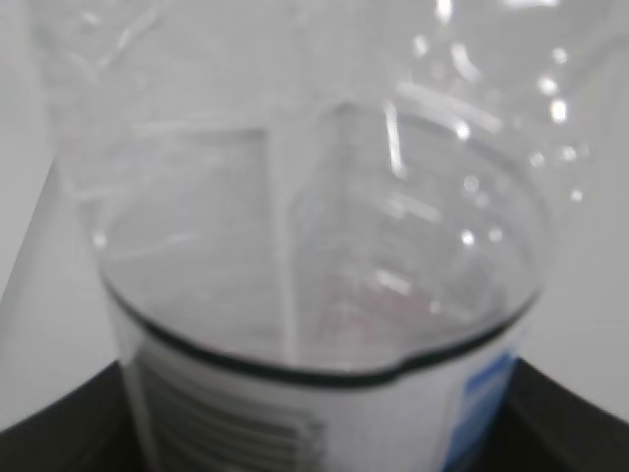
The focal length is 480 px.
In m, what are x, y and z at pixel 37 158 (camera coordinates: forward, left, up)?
(0.430, 0.246, 0.053)

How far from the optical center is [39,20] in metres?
0.42

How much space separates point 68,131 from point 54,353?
0.20m

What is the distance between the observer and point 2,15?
1.245 ft

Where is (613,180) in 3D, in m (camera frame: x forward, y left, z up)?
(0.362, -0.221, 0.028)

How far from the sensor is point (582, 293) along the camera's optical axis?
0.33m

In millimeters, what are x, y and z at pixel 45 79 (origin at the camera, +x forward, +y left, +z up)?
(432, 241, 124)

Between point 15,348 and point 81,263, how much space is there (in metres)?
0.08

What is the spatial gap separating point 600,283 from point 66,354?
0.40 m

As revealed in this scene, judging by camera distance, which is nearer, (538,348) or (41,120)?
(538,348)

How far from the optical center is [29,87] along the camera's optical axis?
415 millimetres

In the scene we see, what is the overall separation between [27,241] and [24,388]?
0.407 ft

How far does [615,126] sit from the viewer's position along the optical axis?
0.39 metres

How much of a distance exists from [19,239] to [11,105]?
11.1 centimetres

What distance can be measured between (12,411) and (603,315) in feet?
1.43

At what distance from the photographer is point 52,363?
38.8cm

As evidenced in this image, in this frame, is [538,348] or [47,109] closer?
[538,348]

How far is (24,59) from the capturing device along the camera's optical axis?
40.5 centimetres

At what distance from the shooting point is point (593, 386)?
30.9cm

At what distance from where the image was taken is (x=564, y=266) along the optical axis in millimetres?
344
